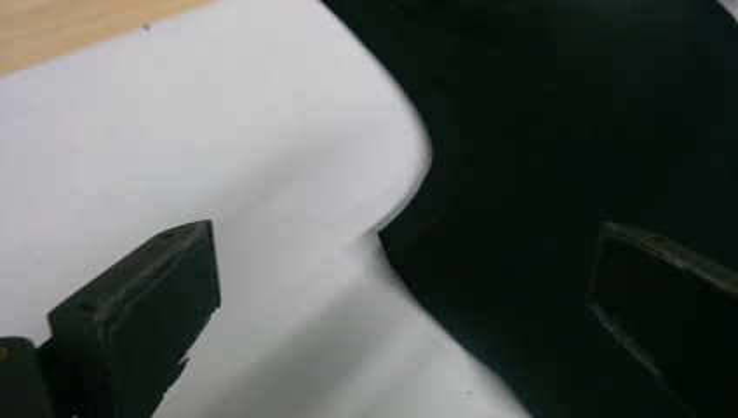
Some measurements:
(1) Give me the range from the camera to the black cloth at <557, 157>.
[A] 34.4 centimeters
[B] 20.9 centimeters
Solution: B
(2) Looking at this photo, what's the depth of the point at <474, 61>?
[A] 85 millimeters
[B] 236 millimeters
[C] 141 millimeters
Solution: B
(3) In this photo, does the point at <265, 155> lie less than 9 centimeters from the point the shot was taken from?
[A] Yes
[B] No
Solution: B
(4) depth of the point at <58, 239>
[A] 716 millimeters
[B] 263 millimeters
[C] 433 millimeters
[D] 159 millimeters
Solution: D
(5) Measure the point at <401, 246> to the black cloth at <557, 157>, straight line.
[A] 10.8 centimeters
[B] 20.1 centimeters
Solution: A
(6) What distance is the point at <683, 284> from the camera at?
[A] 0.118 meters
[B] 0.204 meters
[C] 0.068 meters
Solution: C
